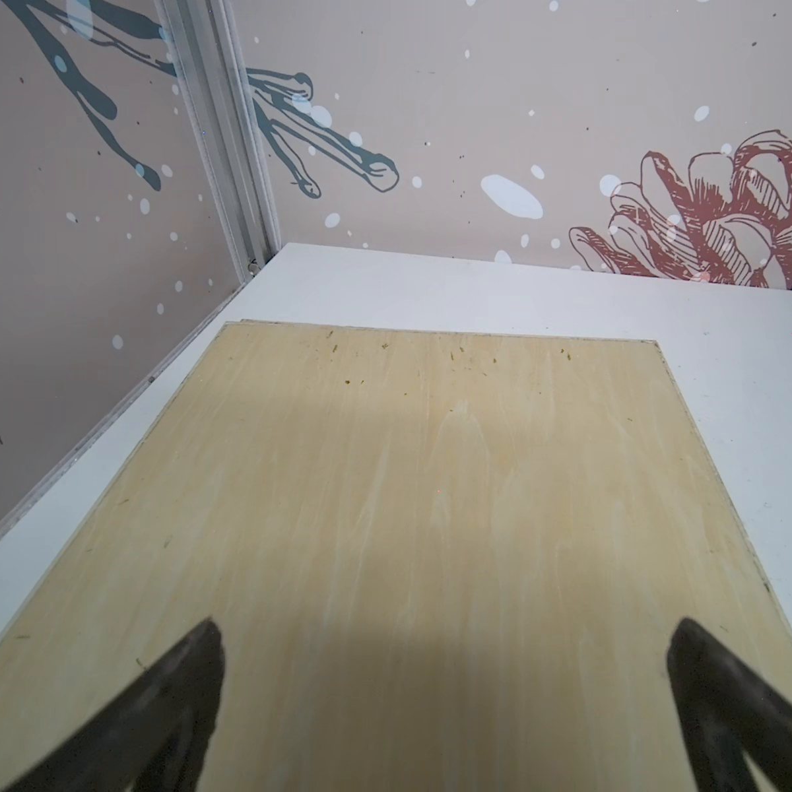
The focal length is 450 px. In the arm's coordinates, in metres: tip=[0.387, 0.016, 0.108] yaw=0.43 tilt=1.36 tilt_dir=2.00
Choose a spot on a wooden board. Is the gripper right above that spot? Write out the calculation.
Wooden board: pixel (443, 521)
Spot straight below the gripper: (440, 754)
Error right in the picture ≈ 0.000 m
Error up in the picture ≈ 0.082 m
Picture right, in the arm's axes = (cos(yaw), sin(yaw)) = (cos(0.43), sin(0.43)) = (0.909, 0.417)
Picture up, in the arm's axes = (-sin(yaw), cos(yaw)) = (-0.417, 0.909)
Move = error right · picture right + error up · picture up = 0.000 · (0.909, 0.417) + 0.082 · (-0.417, 0.909) = (-0.034, 0.075) m
New position = tip + move = (0.387, 0.016) + (-0.034, 0.075) = (0.353, 0.091) m
Distance to move = √((-0.034)² + 0.075²) = 0.082 m
Lined up (within 0.02 m)? 0.082 ≥ 0.02, so no
